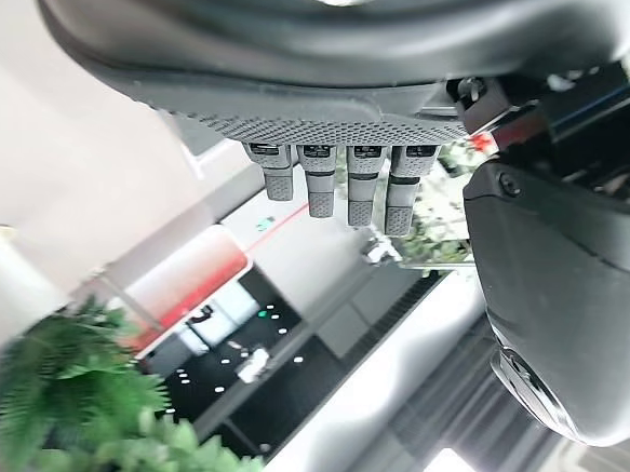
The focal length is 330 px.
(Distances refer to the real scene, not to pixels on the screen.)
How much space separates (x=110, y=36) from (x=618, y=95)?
0.265 ft

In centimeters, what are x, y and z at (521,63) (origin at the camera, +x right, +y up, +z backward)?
(3.3, 2.8, -5.1)

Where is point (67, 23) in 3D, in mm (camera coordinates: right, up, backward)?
(-39, 33, -55)

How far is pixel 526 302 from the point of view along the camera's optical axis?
0.077 meters

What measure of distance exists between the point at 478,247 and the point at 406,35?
0.059 meters

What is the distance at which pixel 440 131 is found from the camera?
72 mm

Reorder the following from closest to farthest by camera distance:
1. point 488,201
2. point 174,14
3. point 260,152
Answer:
point 174,14
point 488,201
point 260,152

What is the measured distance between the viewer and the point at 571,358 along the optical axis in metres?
0.073

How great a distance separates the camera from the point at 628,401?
0.069 meters

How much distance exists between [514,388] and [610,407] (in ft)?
0.118

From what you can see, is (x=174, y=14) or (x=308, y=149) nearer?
(x=174, y=14)

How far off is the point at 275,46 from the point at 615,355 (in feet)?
0.291

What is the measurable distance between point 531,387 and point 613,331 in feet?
0.141

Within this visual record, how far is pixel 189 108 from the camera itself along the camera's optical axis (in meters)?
0.066

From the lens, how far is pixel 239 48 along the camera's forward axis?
0.053 m

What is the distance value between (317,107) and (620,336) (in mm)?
75

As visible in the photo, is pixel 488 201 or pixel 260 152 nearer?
pixel 488 201

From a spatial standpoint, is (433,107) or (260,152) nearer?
(433,107)

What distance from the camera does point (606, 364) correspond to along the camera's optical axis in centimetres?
6.7

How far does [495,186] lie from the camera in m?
0.070

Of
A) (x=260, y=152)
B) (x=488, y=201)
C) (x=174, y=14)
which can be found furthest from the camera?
(x=260, y=152)

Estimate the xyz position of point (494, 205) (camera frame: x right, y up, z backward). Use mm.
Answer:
(41, 7, -73)

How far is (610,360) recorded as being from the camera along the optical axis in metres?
0.066
